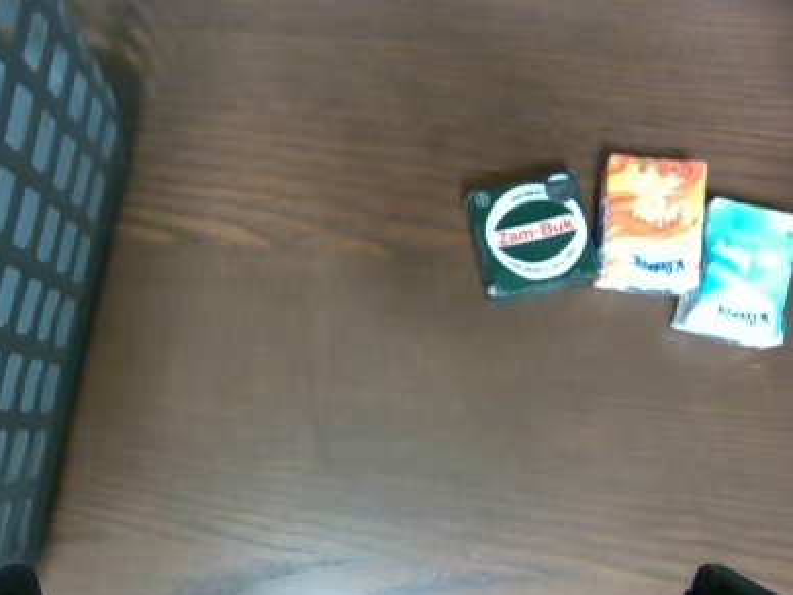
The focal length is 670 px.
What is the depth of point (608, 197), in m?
0.37
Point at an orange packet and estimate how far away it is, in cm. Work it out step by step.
Pixel: (652, 187)
Opposite edges: (647, 293), (656, 160)
Size in pixels = √((656 - 647)² + (293 - 160)²) = 133 px
Physical size ≈ 7.4 cm
Distance from the camera = focal length · physical size / size in pixels = 670 · 7.4 / 133 = 37.3 cm
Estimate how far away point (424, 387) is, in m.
0.39
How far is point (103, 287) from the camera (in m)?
0.41
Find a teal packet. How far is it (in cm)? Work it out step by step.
Pixel: (730, 313)
Opposite edges: (726, 339), (755, 207)
Size in pixels = √((755 - 726)² + (339 - 207)²) = 135 px
Physical size ≈ 7.2 cm
Distance from the camera = focal length · physical size / size in pixels = 670 · 7.2 / 135 = 35.7 cm
